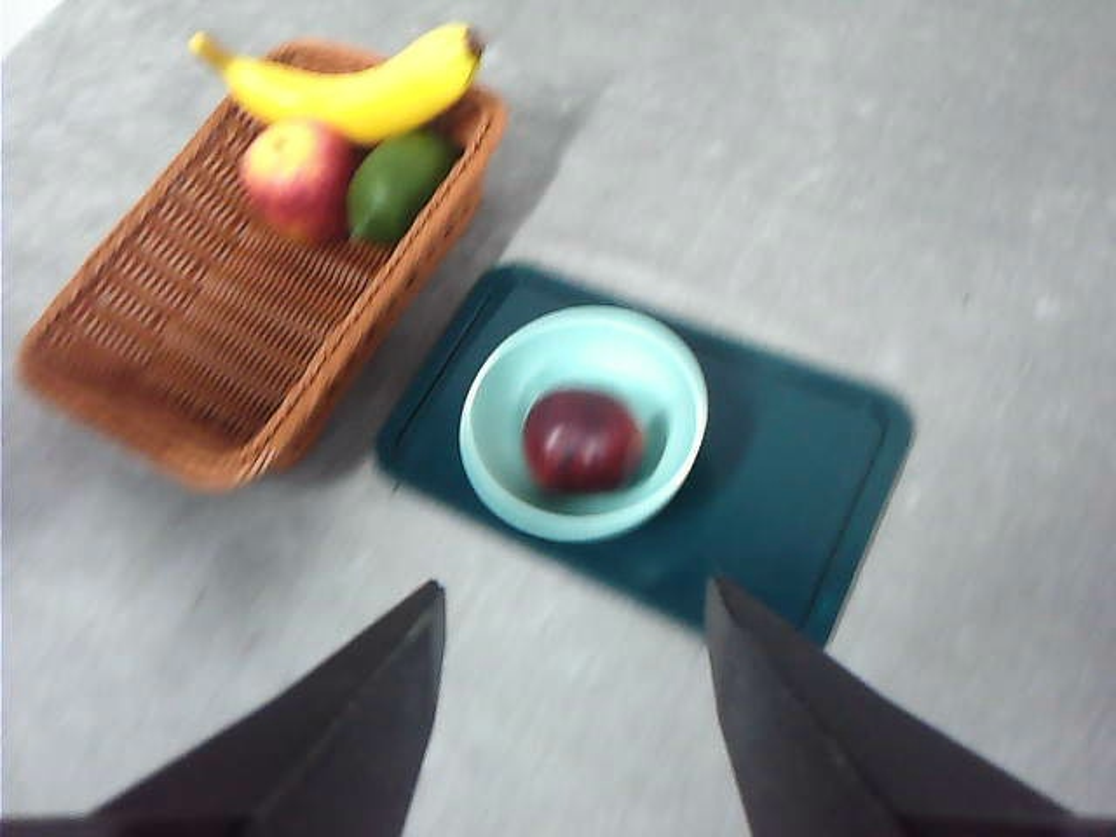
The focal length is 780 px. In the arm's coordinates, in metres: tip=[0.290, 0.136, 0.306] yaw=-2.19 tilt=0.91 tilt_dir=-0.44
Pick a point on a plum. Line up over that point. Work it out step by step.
Plum: pixel (581, 440)
Going straight down, the gripper lands at: (699, 778)
Error right in the image ≈ -0.042 m
Error up in the image ≈ 0.141 m
Image right, in the arm's axes = (cos(yaw), sin(yaw)) = (cos(-2.19), sin(-2.19)) = (-0.580, -0.814)
Image up, in the arm's axes = (-sin(yaw), cos(yaw)) = (0.814, -0.580)
Move = error right × image right + error up × image up = -0.042 × (-0.580, -0.814) + 0.141 × (0.814, -0.580) = (0.139, -0.048) m
Target = tip + move = (0.290, 0.136) + (0.139, -0.048) = (0.429, 0.088) m
Distance to move = √(0.139² + (-0.048)²) = 0.147 m
Lined up before moving (within 0.02 m)? 0.147 ≥ 0.02, so no
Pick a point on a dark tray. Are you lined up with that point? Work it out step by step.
Dark tray: pixel (804, 469)
Going straight down, the gripper lands at: (699, 778)
Error right in the image ≈ 0.065 m
Error up in the image ≈ 0.146 m
Image right, in the arm's axes = (cos(yaw), sin(yaw)) = (cos(-2.19), sin(-2.19)) = (-0.580, -0.814)
Image up, in the arm's axes = (-sin(yaw), cos(yaw)) = (0.814, -0.580)
Move = error right × image right + error up × image up = 0.065 × (-0.580, -0.814) + 0.146 × (0.814, -0.580) = (0.081, -0.138) m
Target = tip + move = (0.290, 0.136) + (0.081, -0.138) = (0.371, -0.002) m
Distance to move = √(0.081² + (-0.138)²) = 0.160 m
Lined up (within 0.02 m)? 0.160 ≥ 0.02, so no
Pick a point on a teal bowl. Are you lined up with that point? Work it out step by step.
Teal bowl: pixel (504, 381)
Going straight down, the gripper lands at: (699, 778)
Error right in the image ≈ -0.084 m
Error up in the image ≈ 0.186 m
Image right, in the arm's axes = (cos(yaw), sin(yaw)) = (cos(-2.19), sin(-2.19)) = (-0.580, -0.814)
Image up, in the arm's axes = (-sin(yaw), cos(yaw)) = (0.814, -0.580)
Move = error right × image right + error up × image up = -0.084 × (-0.580, -0.814) + 0.186 × (0.814, -0.580) = (0.200, -0.040) m
Target = tip + move = (0.290, 0.136) + (0.200, -0.040) = (0.490, 0.096) m
Distance to move = √(0.200² + (-0.040)²) = 0.204 m
Lined up (within 0.02 m)? 0.204 ≥ 0.02, so no
